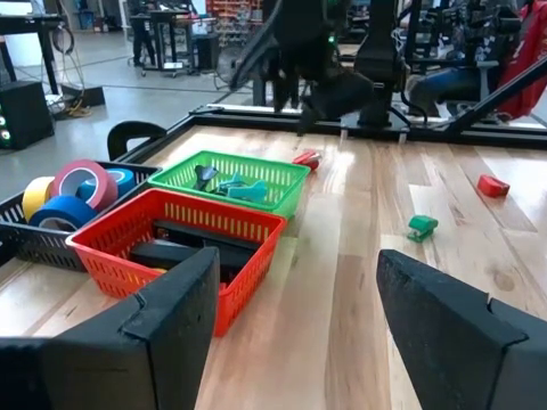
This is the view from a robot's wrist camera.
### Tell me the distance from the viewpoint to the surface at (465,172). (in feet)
1.8 ft

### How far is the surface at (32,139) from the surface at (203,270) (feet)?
9.7 ft

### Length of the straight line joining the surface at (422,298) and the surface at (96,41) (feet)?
16.0 ft

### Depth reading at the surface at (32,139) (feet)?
8.2 ft

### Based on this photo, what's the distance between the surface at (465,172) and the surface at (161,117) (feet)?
7.6 ft

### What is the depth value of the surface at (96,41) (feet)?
13.5 ft

